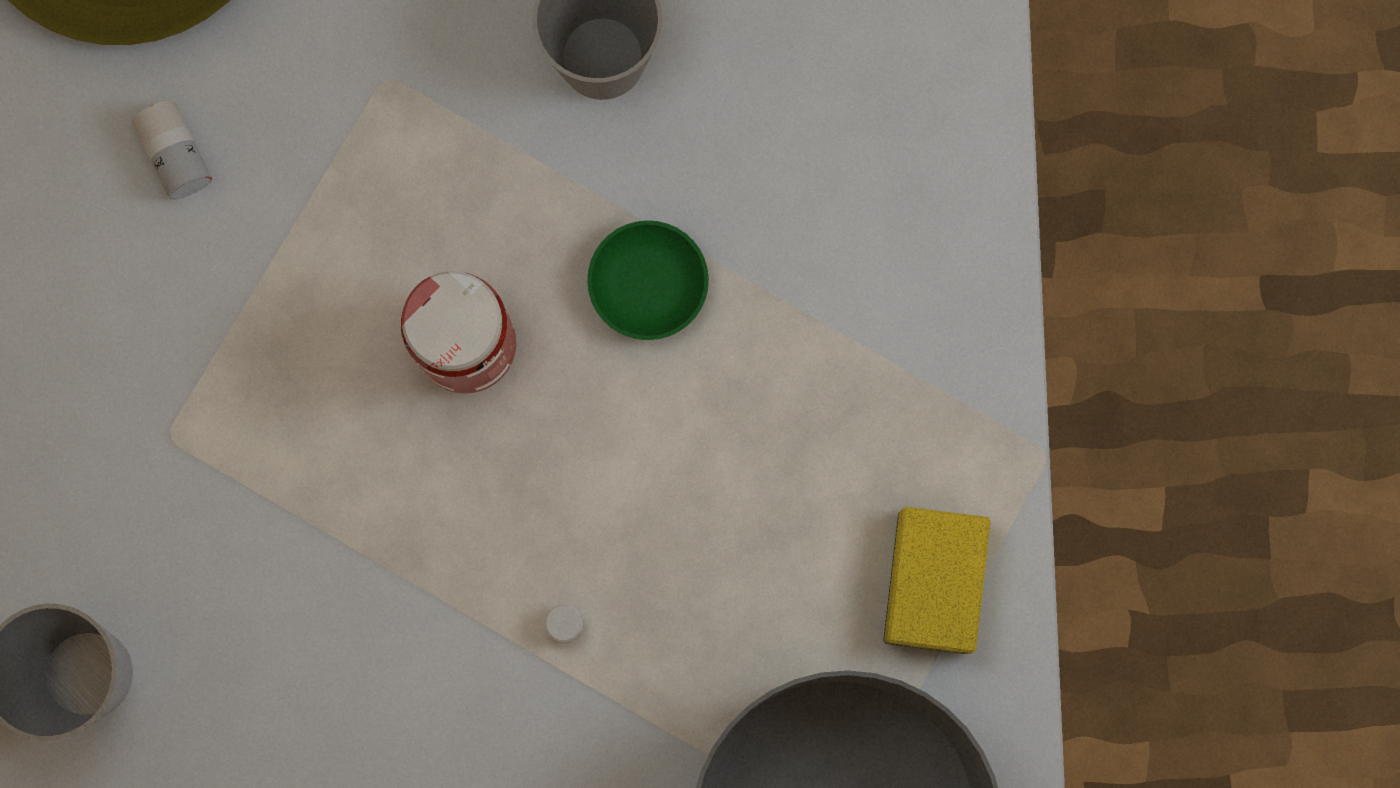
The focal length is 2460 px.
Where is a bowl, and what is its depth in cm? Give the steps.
Pixel: (648, 280)
Edge pixels: (594, 307), (701, 253)
Apparent span = √((701 - 594)² + (307 - 253)²) = 120 px
Actual span ≈ 8.3 cm
Depth = focal length · actual span / apparent span = 2460 · 8.3 / 120 = 170.2 cm
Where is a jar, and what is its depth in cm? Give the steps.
Pixel: (458, 331)
Edge pixels: (414, 359), (503, 305)
Apparent span = √((503 - 414)² + (359 - 305)²) = 104 px
Actual span ≈ 6.8 cm
Depth = focal length · actual span / apparent span = 2460 · 6.8 / 104 = 160.8 cm
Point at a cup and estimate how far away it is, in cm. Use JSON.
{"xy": [598, 42], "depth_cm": 173.9}
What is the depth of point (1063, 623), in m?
2.331
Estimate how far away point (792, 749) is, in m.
1.677
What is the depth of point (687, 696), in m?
1.685
